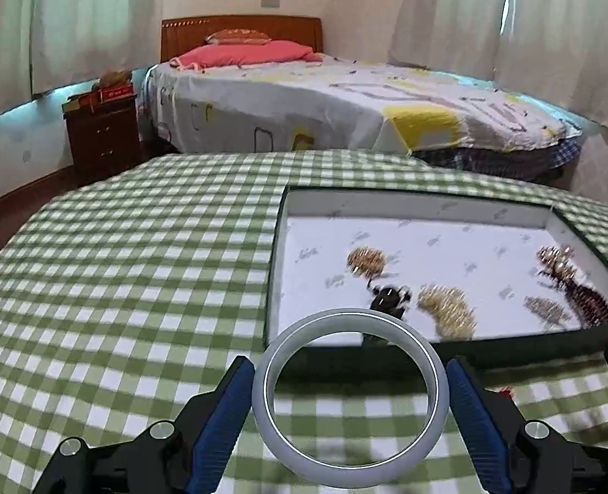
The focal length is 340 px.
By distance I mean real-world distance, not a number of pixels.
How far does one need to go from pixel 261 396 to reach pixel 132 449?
0.167 ft

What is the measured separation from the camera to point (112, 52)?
5.589ft

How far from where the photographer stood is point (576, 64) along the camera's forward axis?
107.7 cm

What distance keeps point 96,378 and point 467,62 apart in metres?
2.10

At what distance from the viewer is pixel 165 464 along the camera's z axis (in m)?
0.06

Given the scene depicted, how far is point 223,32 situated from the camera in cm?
197.8

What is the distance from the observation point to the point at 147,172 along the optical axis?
493 mm

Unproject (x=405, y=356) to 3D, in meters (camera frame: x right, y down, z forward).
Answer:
(0.056, 0.061, 0.179)

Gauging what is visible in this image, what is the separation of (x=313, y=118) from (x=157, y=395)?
2.155 ft

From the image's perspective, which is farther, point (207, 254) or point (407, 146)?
point (407, 146)

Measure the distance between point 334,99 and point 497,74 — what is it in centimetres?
148.5

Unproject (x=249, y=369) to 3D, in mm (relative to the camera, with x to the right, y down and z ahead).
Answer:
(-20, 42, 112)

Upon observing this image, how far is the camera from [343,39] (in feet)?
7.95

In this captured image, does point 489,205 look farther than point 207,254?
Yes

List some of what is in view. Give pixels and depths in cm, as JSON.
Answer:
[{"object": "green-and-white checked tabletop", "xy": [91, 318], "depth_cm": 23.6}]

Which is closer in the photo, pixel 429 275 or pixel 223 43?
pixel 429 275

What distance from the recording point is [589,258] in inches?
10.85

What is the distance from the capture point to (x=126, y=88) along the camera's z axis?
1709 mm
